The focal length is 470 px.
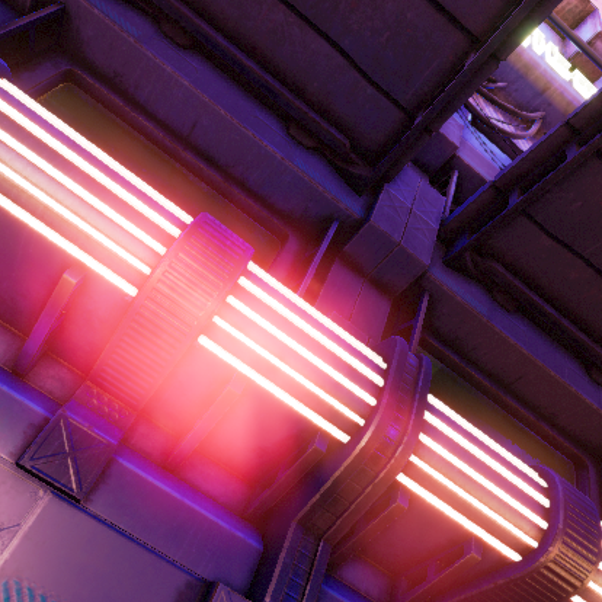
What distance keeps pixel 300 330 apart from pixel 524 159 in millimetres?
3828

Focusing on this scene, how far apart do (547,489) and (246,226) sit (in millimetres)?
3865

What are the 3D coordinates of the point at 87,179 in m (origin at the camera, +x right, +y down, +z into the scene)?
(-1.24, -0.70, 2.65)

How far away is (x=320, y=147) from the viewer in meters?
5.69

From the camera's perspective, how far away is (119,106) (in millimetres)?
5144

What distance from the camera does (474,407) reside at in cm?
608

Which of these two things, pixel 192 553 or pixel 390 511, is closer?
pixel 192 553

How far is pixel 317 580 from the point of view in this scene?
2.74 m

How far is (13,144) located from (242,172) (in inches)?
123

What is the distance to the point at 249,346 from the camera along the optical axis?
280 cm

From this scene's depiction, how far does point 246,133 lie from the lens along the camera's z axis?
521 cm

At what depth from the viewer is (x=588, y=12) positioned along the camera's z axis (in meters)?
10.1

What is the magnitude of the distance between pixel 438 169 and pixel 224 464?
631 cm

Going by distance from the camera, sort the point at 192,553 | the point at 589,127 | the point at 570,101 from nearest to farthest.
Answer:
the point at 192,553 → the point at 589,127 → the point at 570,101

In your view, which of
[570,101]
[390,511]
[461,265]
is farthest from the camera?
[570,101]

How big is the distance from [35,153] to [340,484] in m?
2.65

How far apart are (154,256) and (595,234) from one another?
517 centimetres

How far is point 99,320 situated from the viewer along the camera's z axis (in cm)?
280

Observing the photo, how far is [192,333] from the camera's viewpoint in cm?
265

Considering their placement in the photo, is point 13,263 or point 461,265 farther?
point 461,265

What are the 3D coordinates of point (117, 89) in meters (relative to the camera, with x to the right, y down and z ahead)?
(-2.05, -2.31, 5.17)

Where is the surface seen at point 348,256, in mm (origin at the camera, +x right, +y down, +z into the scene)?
(518, -489, 5602)
